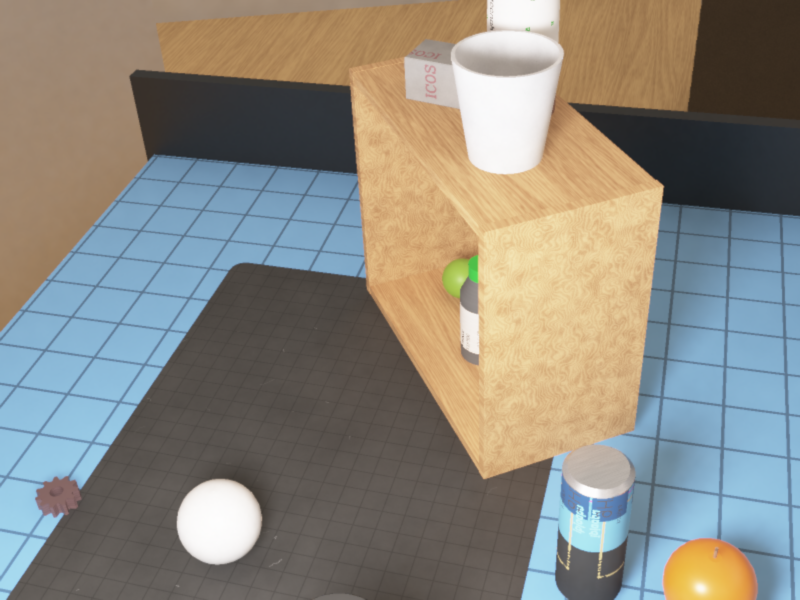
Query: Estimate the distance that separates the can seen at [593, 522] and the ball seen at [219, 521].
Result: 29.4cm
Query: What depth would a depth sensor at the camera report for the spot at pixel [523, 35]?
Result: 86.2cm
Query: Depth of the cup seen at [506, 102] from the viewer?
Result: 81.3cm
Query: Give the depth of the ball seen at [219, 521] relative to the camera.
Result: 85.3cm
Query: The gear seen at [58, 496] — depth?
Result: 94.7cm
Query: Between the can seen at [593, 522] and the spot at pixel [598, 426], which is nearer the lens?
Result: the can seen at [593, 522]
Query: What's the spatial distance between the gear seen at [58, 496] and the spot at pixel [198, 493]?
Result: 15.9cm
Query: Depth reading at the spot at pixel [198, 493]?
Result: 87.0cm
